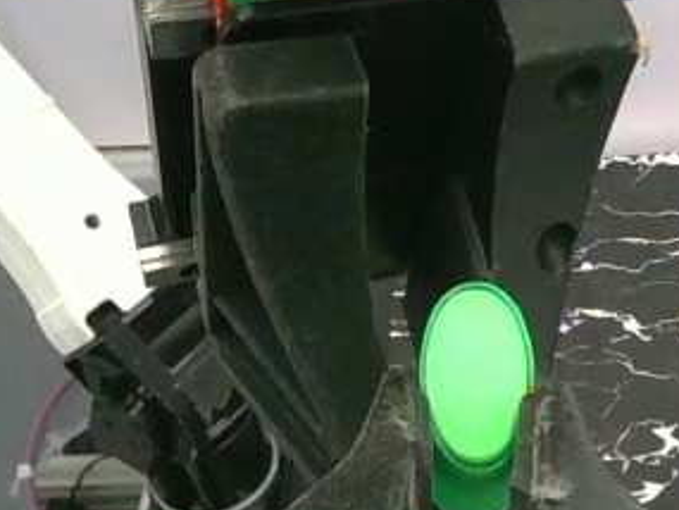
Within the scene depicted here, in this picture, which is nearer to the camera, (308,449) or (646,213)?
(308,449)

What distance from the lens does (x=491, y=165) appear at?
0.154 metres

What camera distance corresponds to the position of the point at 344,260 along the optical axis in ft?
0.515

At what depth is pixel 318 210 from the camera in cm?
15.0

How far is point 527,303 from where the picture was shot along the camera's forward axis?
0.172 metres

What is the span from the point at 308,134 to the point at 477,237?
0.128 ft

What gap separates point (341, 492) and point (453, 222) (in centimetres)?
7.6

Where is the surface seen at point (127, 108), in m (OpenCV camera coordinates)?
(-0.142, -0.101, 0.761)

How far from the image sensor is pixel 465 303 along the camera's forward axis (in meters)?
0.138

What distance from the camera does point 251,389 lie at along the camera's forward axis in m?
0.217

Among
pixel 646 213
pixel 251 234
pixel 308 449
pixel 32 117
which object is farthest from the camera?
pixel 646 213

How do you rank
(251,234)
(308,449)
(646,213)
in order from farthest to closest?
1. (646,213)
2. (308,449)
3. (251,234)

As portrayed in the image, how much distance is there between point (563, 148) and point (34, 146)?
0.328 metres

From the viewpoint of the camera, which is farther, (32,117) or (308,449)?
(32,117)

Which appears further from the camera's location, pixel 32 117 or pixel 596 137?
pixel 32 117

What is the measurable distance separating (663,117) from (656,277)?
0.162 meters

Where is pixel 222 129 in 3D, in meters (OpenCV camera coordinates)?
(-0.014, -0.015, 0.133)

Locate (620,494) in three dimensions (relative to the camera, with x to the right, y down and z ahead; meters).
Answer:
(0.027, 0.023, 0.095)

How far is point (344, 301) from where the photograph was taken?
161mm

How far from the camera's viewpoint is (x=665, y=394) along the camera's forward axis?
52.6 centimetres

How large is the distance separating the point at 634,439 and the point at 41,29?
469 mm

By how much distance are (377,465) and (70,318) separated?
1.150 ft

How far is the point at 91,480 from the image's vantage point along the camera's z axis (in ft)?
1.832
